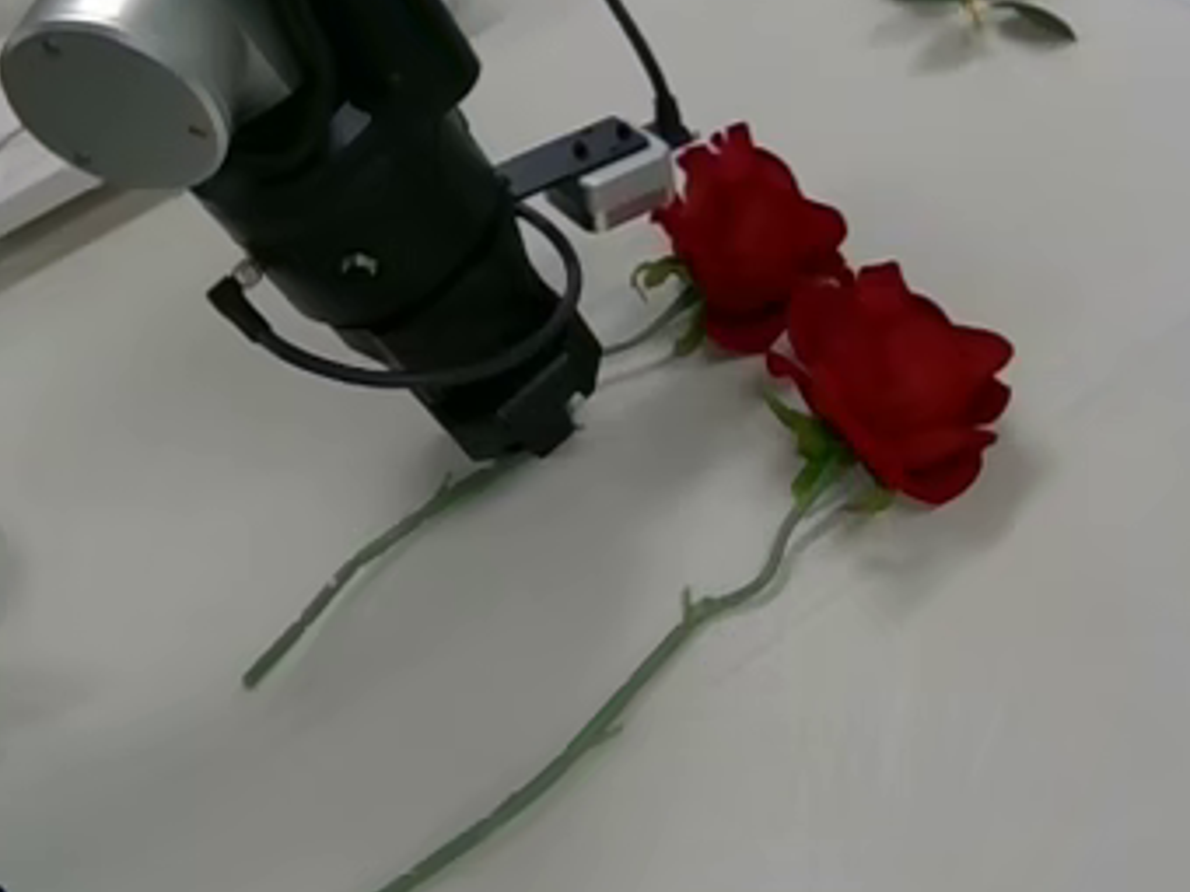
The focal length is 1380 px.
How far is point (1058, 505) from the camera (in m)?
0.50
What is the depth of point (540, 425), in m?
0.52
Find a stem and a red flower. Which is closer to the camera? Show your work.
Stem: at (446, 498), depth ~ 56.9 cm
Red flower: at (887, 372), depth ~ 49.2 cm
Compare the depths: 49.2 < 56.9
Answer: red flower
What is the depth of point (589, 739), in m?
0.48
